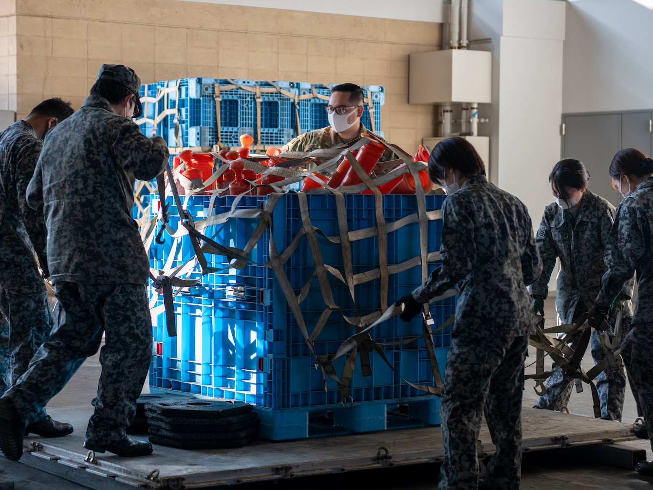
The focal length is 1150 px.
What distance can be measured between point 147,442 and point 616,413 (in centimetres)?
306

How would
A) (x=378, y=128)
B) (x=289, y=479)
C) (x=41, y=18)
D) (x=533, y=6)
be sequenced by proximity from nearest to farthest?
(x=289, y=479) < (x=378, y=128) < (x=41, y=18) < (x=533, y=6)

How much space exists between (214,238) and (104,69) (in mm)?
1047

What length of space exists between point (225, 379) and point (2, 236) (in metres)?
1.40

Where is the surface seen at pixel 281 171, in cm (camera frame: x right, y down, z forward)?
(-23, -38, 597)

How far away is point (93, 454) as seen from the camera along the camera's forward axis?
5355 mm

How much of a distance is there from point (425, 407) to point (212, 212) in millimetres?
1569

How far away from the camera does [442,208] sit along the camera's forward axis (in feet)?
16.8

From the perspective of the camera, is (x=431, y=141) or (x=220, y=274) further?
(x=431, y=141)

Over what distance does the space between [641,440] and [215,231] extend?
2780mm

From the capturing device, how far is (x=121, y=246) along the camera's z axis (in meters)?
5.25

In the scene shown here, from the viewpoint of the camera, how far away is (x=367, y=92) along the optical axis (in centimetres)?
1152

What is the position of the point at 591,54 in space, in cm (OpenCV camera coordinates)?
(387, -278, 1698)

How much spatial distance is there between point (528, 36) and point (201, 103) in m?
7.89

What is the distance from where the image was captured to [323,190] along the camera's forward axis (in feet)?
18.8

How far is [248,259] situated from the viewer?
5626mm

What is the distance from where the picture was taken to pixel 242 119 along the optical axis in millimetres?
10446

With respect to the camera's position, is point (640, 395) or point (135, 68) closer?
point (640, 395)

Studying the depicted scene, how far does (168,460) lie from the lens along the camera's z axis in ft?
17.2

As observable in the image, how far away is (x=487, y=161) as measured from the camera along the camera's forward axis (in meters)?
17.1

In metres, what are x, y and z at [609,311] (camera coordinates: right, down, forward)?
(1.45, 0.34, 5.95)

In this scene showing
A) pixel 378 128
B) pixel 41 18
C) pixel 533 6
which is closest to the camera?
pixel 378 128
